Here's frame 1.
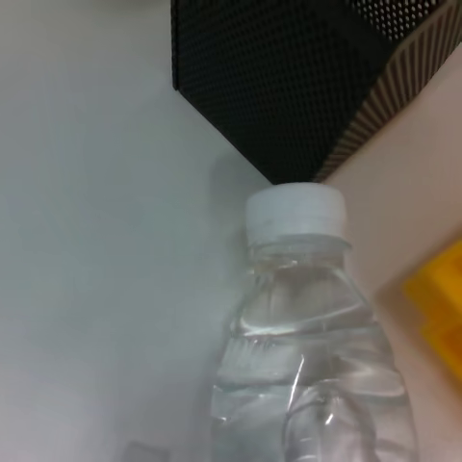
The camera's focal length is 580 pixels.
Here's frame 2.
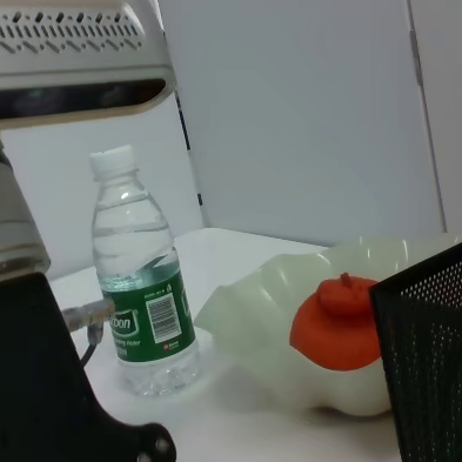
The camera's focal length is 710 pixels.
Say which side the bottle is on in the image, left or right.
Left
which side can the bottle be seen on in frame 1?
Right
